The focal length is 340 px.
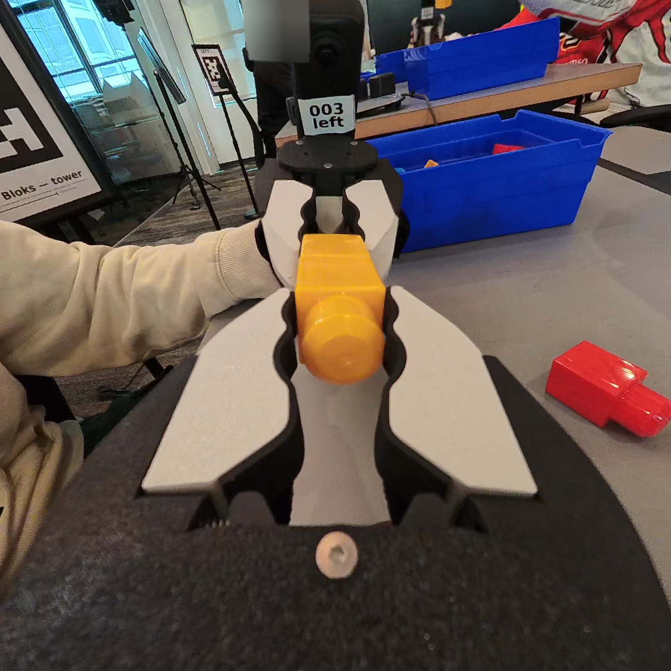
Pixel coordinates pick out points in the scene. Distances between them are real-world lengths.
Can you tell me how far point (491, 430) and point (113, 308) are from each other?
0.431 m

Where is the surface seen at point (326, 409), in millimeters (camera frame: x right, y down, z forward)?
(-7, 56, 267)

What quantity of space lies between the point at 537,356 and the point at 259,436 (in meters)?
0.262

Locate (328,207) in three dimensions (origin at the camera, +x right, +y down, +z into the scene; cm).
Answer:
(-0.6, -9.4, 24.6)

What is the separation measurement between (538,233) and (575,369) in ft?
0.867

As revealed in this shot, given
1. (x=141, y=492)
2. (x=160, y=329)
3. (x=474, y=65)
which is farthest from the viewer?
(x=474, y=65)

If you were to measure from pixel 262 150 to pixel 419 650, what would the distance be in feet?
8.914

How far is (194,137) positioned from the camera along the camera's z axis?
442.8cm

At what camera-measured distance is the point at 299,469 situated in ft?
0.261

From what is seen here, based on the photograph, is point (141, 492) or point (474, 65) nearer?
point (141, 492)

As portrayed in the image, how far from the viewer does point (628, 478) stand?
19.1cm

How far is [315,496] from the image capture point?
0.712ft

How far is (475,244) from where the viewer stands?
0.419 m

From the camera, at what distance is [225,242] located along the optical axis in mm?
355

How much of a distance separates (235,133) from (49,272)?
198.26 inches

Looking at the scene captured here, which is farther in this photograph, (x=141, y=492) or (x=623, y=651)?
(x=141, y=492)

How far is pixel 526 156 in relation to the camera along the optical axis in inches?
13.68

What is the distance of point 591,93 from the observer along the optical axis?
73.2cm

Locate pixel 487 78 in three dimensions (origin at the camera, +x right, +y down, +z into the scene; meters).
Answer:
(0.338, -0.576, 0.728)

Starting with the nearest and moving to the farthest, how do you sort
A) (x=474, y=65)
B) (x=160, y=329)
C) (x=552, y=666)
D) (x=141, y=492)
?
(x=552, y=666), (x=141, y=492), (x=160, y=329), (x=474, y=65)

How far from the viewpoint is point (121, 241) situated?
3130mm

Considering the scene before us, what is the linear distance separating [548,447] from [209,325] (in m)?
0.368
